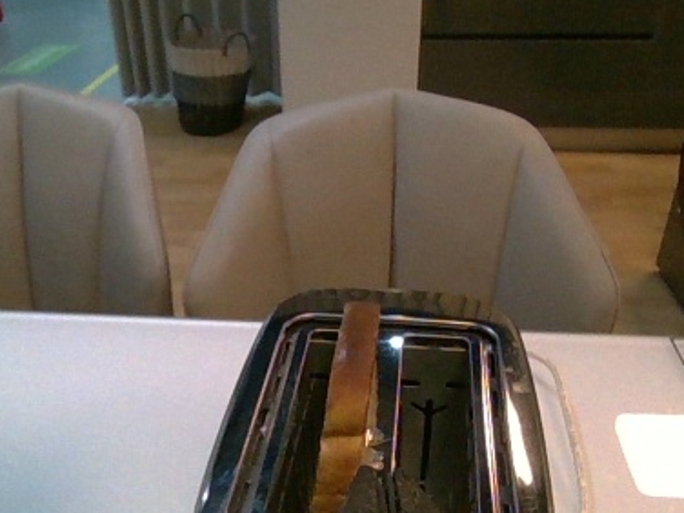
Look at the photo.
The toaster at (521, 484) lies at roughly 30.9 centimetres from the camera.
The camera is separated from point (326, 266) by 91.5 centimetres.
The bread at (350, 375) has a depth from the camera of 32.9 centimetres.
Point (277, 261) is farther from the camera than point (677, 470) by 30.1 centimetres.
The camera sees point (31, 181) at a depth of 97.1 centimetres.
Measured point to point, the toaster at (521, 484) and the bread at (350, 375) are 8.9 centimetres apart.
